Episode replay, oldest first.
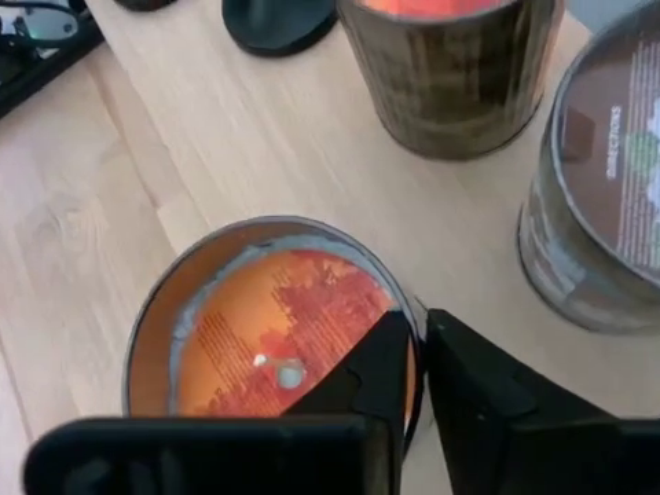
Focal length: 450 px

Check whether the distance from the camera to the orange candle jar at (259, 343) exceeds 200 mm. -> nope
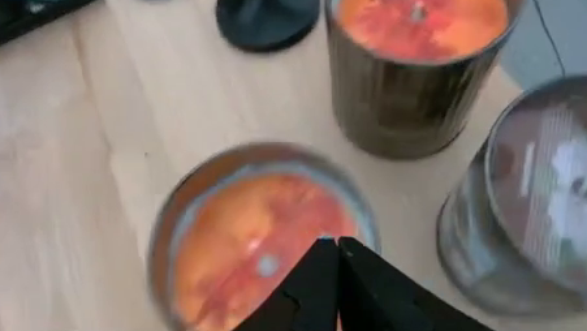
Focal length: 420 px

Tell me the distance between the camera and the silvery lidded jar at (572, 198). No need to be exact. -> 136 mm
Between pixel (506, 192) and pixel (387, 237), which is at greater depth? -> pixel (387, 237)
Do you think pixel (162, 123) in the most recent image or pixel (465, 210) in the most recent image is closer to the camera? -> pixel (465, 210) in the most recent image
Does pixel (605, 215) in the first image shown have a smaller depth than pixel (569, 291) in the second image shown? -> yep
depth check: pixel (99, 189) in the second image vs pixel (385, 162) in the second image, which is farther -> pixel (99, 189) in the second image
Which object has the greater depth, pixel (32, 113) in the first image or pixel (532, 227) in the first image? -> pixel (32, 113) in the first image
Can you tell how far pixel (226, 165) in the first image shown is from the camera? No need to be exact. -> 229 mm
